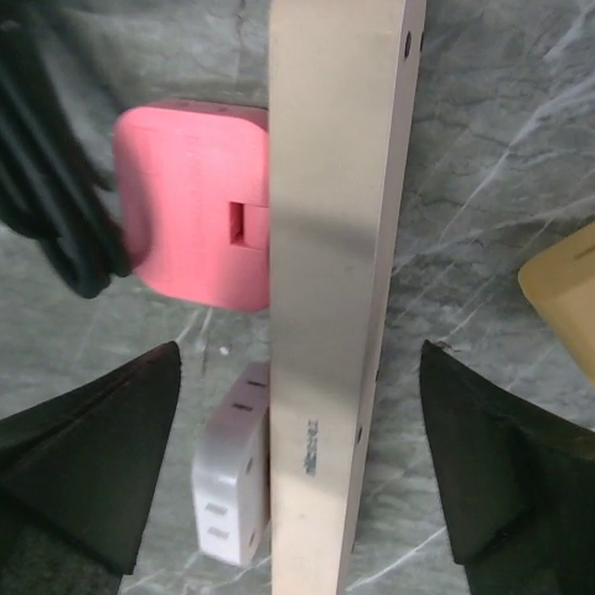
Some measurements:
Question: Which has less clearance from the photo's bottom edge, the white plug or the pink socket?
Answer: The white plug.

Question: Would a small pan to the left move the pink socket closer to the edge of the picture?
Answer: No.

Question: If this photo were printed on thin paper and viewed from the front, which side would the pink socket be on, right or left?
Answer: Left.

